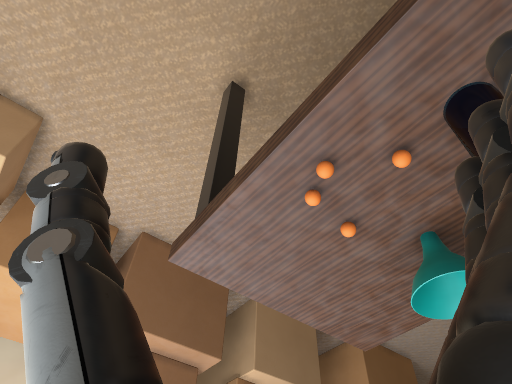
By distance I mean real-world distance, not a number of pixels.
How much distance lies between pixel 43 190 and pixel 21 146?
1506mm

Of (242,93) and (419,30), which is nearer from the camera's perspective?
(419,30)

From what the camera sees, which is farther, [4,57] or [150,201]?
[150,201]

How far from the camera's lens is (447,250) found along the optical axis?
2.065ft

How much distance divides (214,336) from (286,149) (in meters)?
1.422

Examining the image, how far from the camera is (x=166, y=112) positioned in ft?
4.693

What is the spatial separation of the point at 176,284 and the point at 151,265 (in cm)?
15.4

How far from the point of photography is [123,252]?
1.990 meters

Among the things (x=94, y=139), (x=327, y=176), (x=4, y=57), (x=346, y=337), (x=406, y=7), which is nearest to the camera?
(x=406, y=7)

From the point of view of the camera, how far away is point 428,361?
2.684 metres

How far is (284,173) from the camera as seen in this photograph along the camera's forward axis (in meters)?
0.602

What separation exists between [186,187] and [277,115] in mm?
550

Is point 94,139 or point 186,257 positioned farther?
point 94,139

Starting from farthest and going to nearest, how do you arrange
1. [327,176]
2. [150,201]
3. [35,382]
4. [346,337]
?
[150,201]
[346,337]
[327,176]
[35,382]

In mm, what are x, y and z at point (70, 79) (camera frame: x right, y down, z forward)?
(-687, -417, 1355)

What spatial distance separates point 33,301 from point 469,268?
0.114 m

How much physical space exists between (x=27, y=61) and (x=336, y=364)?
2.448 m

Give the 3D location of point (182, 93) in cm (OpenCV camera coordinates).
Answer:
(-27.7, -37.1, 137.7)

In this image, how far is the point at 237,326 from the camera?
2.197m

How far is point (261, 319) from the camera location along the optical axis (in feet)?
6.882

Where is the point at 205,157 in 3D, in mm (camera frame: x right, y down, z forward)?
(-216, -147, 1564)

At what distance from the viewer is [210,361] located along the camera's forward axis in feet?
5.587

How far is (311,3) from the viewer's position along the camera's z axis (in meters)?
1.163
